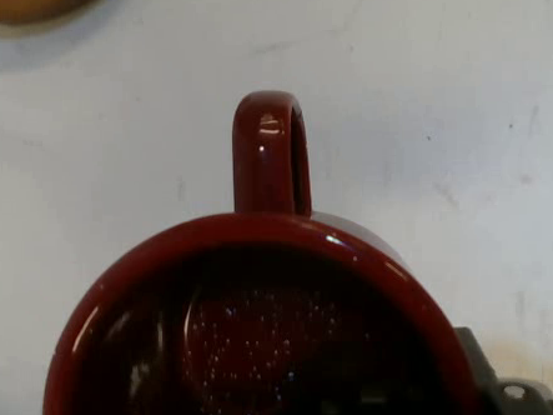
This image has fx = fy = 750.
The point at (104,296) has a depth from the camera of 0.160 m.
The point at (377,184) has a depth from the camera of 0.321 m.
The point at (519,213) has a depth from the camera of 0.307 m.
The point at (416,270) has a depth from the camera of 0.314 m.
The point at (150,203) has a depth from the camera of 0.345 m.
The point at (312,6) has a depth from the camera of 0.338 m.
